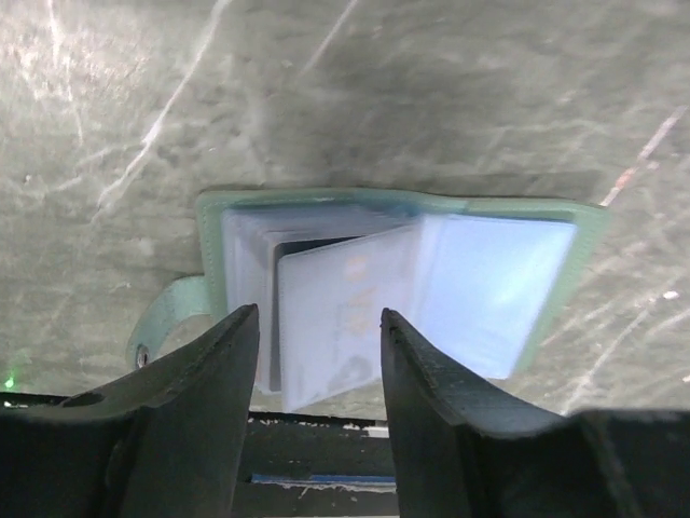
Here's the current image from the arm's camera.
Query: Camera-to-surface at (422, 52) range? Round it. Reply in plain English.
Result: Close to 6 inches.
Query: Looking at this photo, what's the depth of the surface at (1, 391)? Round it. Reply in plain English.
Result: Approximately 9 inches.
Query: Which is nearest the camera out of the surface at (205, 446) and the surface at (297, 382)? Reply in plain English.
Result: That's the surface at (205, 446).
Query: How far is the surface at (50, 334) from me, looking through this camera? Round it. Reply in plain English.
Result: About 8 inches from the camera.
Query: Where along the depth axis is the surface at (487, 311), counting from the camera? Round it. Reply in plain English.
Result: About 8 inches from the camera.
